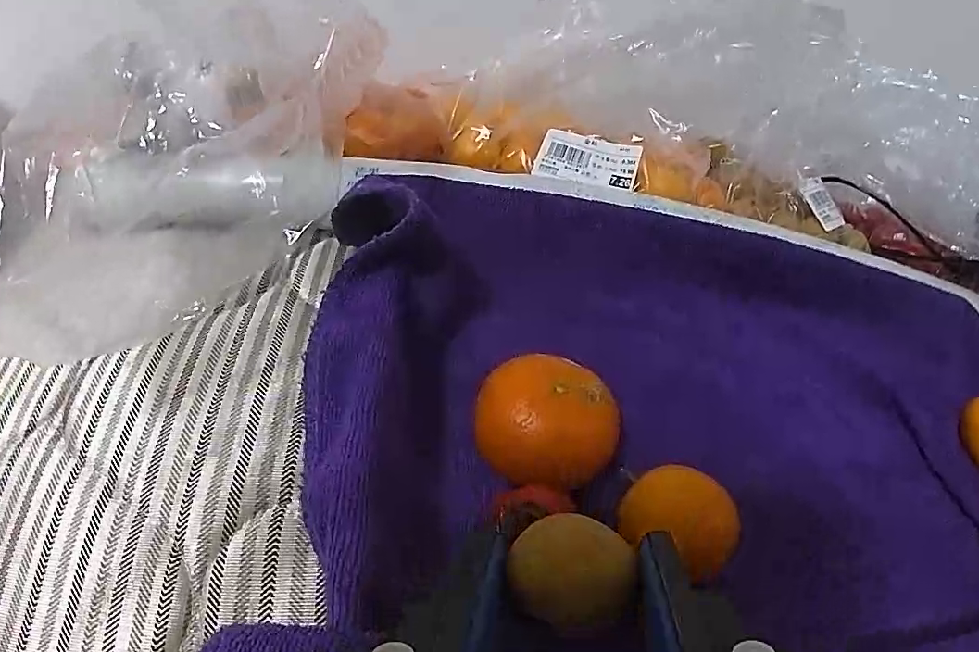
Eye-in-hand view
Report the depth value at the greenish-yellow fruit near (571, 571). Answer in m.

0.109 metres.

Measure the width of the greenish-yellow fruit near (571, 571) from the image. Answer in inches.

1.1 inches.

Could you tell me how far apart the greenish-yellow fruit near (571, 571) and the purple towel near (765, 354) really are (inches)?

6.7 inches.

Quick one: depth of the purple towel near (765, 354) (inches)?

9.7 inches.

